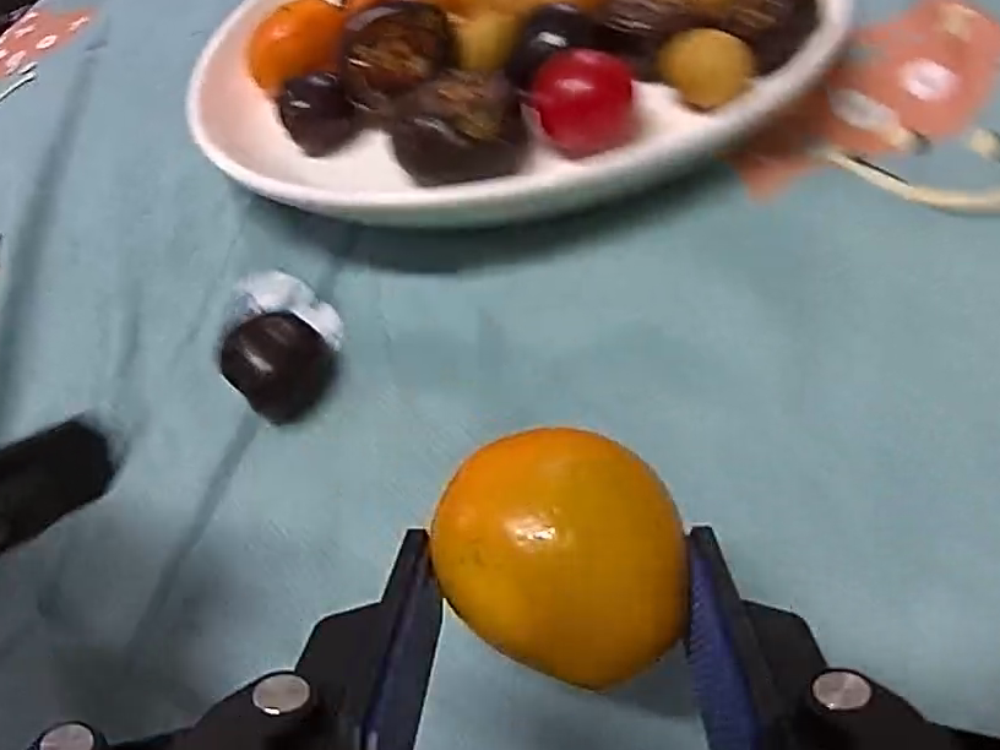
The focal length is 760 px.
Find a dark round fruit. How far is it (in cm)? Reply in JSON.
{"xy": [276, 357], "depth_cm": 18.8}
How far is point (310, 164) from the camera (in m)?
0.248
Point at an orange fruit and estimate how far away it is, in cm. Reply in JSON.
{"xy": [564, 553], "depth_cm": 10.2}
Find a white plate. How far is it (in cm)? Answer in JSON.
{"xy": [356, 197], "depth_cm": 19.2}
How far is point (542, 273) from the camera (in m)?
0.206
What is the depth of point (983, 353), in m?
0.167
